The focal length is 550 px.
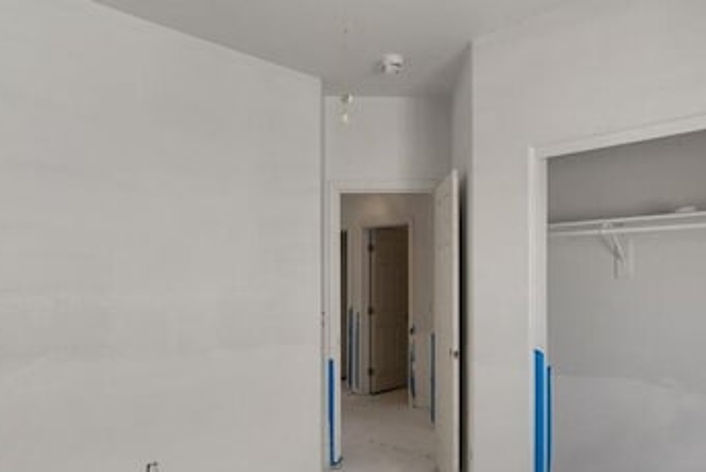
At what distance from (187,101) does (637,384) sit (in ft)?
9.93

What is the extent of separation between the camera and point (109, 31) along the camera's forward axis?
9.56 ft

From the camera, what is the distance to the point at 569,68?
272 centimetres

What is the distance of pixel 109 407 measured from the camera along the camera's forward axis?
2.73 metres

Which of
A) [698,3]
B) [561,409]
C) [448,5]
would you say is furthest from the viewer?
[561,409]

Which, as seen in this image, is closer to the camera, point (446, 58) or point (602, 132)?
point (602, 132)

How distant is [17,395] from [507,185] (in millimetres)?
2580

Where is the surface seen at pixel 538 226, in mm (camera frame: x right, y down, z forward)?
(972, -39, 2807)

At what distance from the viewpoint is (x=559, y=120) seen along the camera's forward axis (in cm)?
273

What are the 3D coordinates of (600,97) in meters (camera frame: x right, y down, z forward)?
(1.17, -0.64, 2.59)

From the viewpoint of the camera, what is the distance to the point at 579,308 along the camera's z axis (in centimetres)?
331

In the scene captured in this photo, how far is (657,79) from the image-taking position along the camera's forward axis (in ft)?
7.92

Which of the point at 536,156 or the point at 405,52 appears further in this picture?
the point at 405,52

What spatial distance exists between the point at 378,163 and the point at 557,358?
1852 millimetres

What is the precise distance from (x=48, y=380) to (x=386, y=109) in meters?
2.77

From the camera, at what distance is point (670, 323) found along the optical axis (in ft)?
9.60

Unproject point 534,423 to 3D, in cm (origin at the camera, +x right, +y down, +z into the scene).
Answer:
(95, 98, 270)

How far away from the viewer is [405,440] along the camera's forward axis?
4.48m

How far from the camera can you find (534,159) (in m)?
2.83

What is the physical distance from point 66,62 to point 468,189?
2.14m

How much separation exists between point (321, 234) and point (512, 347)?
1605 mm

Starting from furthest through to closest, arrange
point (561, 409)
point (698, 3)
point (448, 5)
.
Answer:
point (561, 409), point (448, 5), point (698, 3)

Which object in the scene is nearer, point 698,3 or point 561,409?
point 698,3
